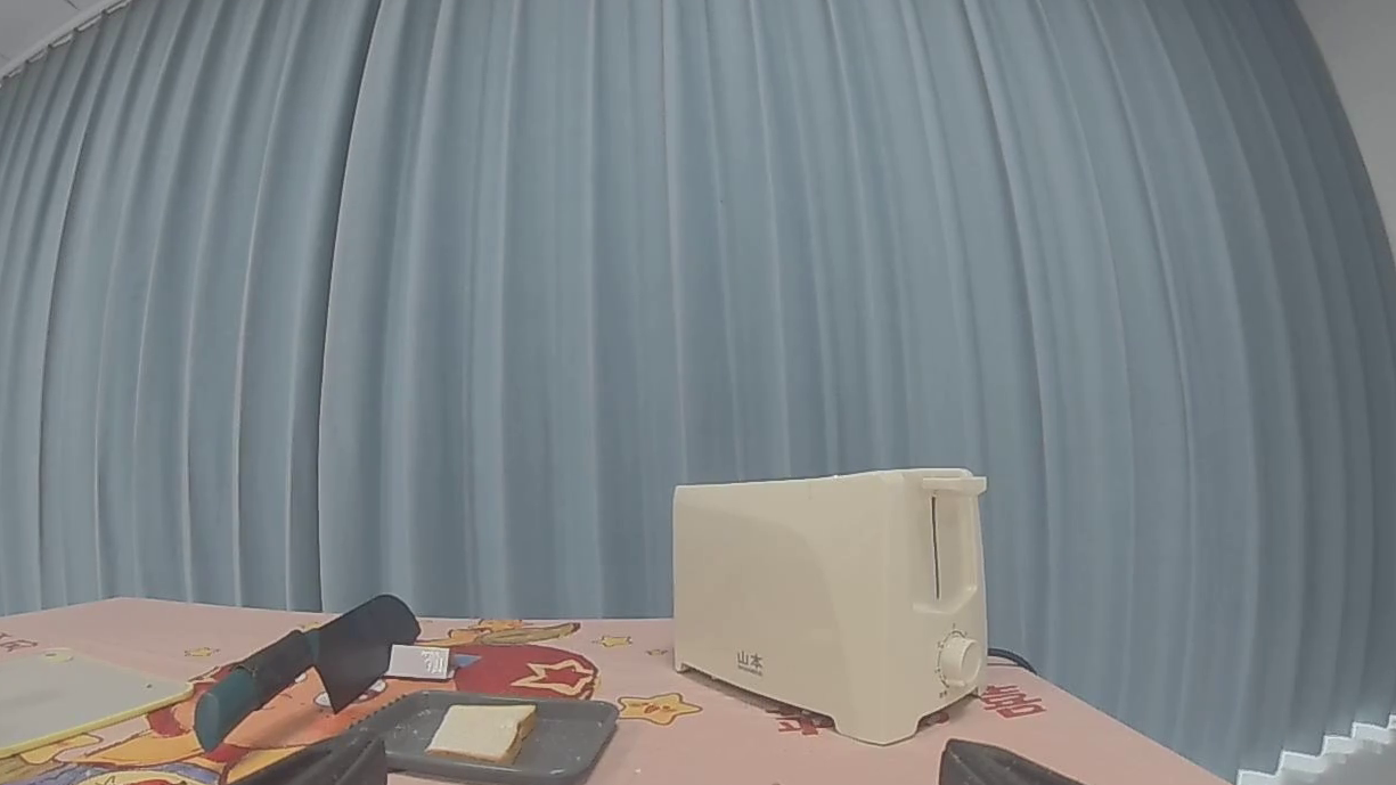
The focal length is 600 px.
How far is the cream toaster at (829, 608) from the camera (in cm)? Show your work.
True size ≈ 14.9 cm
Edge pixels: (828, 477), (830, 717)
Size in the image = √((830 − 828)² + (717 − 477)²) = 240 px
Distance from the camera = focal length × true size ÷ size in the image = 600 × 14.9 ÷ 240 = 37.2 cm
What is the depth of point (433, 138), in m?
1.272
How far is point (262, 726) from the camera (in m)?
0.340
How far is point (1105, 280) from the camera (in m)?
1.161
